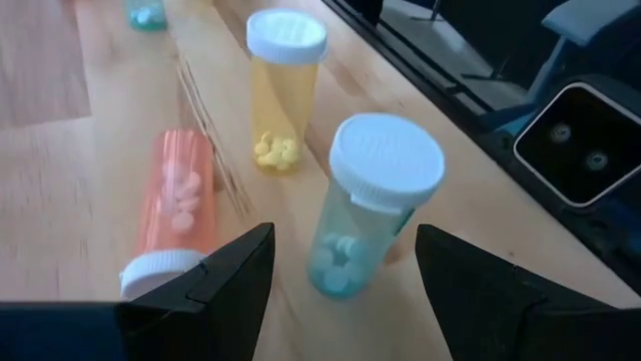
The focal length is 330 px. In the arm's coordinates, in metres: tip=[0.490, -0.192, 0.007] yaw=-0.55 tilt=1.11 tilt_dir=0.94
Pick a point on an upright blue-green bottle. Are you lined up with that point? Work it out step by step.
Upright blue-green bottle: pixel (373, 206)
Where the gripper would land if it went straight down: (352, 239)
Offset right in the picture ≈ -0.004 m
Offset up in the picture ≈ -0.016 m (measured parallel to the ground, though from here the point appears above the landing spot)
Picture right, in the arm's axes = (cos(yaw), sin(yaw)) = (cos(-0.55), sin(-0.55)) = (0.853, -0.523)
Picture up, in the arm's axes = (-sin(yaw), cos(yaw)) = (0.523, 0.853)
Move = offset right * picture right + offset up * picture up = -0.004 * (0.853, -0.523) + (-0.016) * (0.523, 0.853) = (-0.012, -0.012) m
Target = tip + move = (0.490, -0.192) + (-0.012, -0.012) = (0.478, -0.204) m
Length of the move = sqrt((-0.012)^2 + (-0.012)^2) = 0.017 m
Lined up (within 0.02 m)? 0.017 < 0.02, so yes
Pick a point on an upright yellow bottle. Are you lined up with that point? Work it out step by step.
Upright yellow bottle: pixel (281, 88)
Where the gripper would land if it went straight down: (352, 239)
Offset right in the picture ≈ -0.029 m
Offset up in the picture ≈ 0.041 m
Picture right, in the arm's axes = (cos(yaw), sin(yaw)) = (cos(-0.55), sin(-0.55)) = (0.853, -0.523)
Picture up, in the arm's axes = (-sin(yaw), cos(yaw)) = (0.523, 0.853)
Move = offset right * picture right + offset up * picture up = -0.029 * (0.853, -0.523) + 0.041 * (0.523, 0.853) = (-0.003, 0.050) m
Target = tip + move = (0.490, -0.192) + (-0.003, 0.050) = (0.487, -0.142) m
Length of the move = sqrt((-0.003)^2 + 0.050^2) = 0.050 m
Lined up (within 0.02 m)? 0.050 >= 0.02, so no
